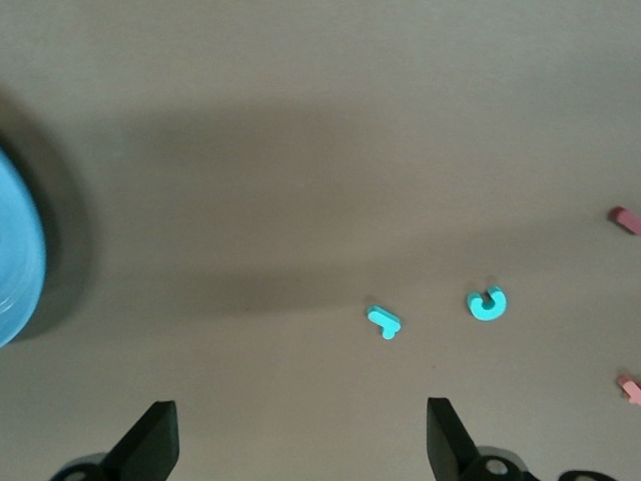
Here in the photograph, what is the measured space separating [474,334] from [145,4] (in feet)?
0.955

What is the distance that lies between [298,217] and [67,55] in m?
0.155

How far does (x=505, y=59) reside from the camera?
23.2 cm

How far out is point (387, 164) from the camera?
256 millimetres

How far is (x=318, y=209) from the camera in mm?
267

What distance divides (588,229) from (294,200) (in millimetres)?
193

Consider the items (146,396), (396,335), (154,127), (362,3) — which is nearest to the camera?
(362,3)

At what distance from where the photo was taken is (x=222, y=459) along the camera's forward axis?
1.167 ft

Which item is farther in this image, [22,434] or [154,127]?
[22,434]

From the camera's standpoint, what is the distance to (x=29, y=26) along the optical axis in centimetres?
22.9

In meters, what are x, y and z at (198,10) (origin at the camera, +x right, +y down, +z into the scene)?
(-0.064, -0.121, 0.224)

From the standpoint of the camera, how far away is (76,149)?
10.00 inches

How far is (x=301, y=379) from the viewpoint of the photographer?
320mm

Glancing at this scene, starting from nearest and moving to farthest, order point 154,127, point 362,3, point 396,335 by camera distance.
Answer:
point 362,3, point 154,127, point 396,335

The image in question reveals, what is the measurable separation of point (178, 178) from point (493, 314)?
0.227 metres

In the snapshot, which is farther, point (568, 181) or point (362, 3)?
point (568, 181)

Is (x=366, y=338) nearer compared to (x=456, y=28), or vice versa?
(x=456, y=28)

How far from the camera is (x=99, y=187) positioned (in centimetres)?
26.2

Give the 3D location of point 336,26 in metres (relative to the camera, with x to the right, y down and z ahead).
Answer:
(0.009, -0.114, 0.227)

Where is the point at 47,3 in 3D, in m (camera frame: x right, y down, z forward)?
(-0.142, -0.123, 0.224)

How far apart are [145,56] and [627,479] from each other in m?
0.503

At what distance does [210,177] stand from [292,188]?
0.164 feet

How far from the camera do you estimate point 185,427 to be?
341 millimetres
